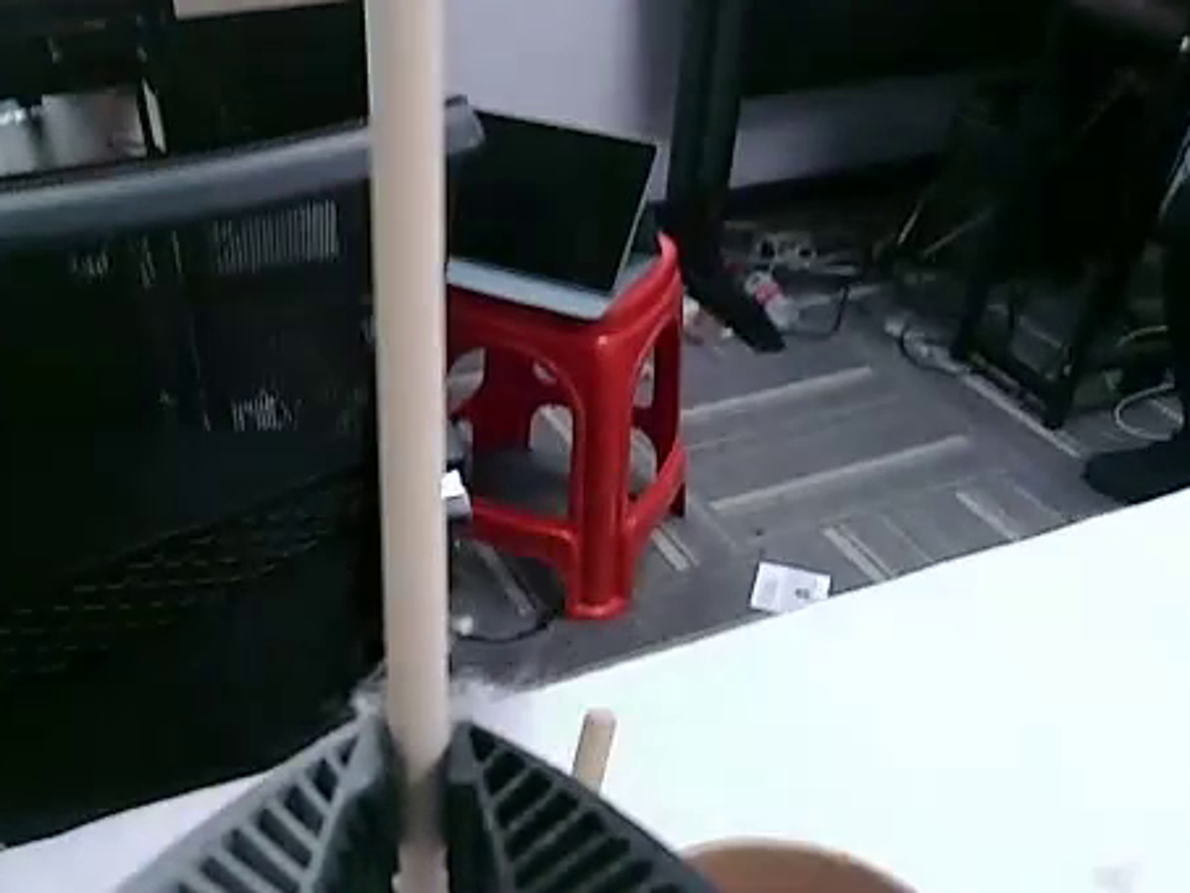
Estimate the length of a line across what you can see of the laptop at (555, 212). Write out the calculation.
Physical size ~ 20.3 cm
Opposite edges: (538, 306), (571, 130)
Size in the image = sqrt((571 - 538)**2 + (306 - 130)**2) = 179 px
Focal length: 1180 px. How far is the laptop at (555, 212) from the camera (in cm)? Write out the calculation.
Distance = focal length * physical size / size in the image = 1180 * 20.3 / 179 = 133.8 cm
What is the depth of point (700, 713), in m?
0.490
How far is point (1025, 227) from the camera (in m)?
1.992
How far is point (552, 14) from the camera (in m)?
2.059
